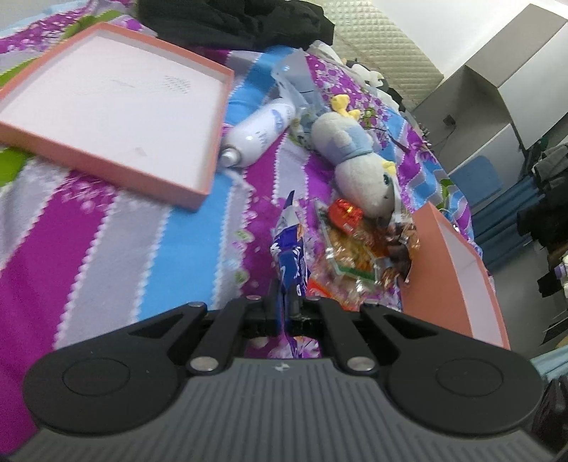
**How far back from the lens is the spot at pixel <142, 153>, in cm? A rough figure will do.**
28 cm

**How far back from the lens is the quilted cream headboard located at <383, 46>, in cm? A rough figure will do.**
153 cm

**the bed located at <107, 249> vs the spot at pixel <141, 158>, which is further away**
the spot at pixel <141, 158>

